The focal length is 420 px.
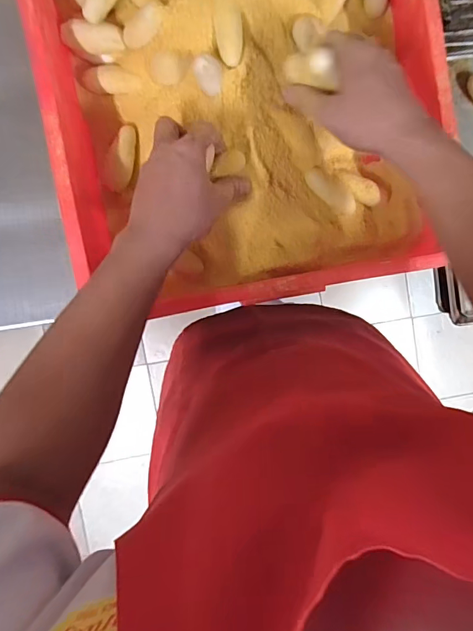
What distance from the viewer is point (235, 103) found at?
437 millimetres

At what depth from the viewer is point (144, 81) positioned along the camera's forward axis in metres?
0.463

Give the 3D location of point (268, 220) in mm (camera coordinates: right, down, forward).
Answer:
(37, -107, 463)

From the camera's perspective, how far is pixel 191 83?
44.2 centimetres

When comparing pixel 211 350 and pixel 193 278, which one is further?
pixel 211 350

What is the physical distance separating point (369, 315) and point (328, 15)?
1.104 metres

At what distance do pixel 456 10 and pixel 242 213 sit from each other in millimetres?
315

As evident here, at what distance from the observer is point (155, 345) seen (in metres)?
1.435

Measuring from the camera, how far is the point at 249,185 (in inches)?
17.69

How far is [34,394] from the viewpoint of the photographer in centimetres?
32.2

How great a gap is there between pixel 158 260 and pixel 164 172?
0.275 feet

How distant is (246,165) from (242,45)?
4.65 inches

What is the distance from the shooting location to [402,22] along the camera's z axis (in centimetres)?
46.1

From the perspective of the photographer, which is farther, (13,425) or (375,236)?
(375,236)

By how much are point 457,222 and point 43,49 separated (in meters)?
0.426

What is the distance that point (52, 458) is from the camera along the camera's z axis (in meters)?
0.321

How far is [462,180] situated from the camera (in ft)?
1.012

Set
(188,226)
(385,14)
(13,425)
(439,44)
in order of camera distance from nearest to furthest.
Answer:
1. (13,425)
2. (188,226)
3. (439,44)
4. (385,14)

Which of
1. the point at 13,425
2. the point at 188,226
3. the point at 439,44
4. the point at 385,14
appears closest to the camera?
the point at 13,425

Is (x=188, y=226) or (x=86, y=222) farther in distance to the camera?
(x=86, y=222)

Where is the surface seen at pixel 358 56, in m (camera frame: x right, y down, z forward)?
(0.106, -0.225, 0.345)

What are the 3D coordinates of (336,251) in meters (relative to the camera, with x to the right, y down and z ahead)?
(0.122, -0.078, 0.496)

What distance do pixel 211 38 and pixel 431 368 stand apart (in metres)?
1.329
